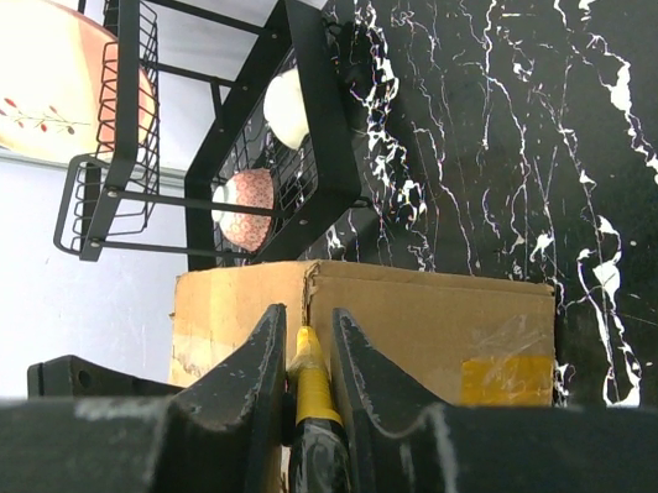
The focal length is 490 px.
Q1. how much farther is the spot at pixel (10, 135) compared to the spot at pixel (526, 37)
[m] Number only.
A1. 0.164

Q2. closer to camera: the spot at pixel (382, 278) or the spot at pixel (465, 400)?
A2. spot at pixel (382, 278)

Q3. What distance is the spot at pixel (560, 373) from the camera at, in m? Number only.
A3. 0.294

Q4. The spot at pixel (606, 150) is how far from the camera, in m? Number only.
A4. 0.293

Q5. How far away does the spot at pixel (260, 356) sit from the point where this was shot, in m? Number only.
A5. 0.103

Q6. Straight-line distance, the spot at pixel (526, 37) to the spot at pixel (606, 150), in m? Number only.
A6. 0.113

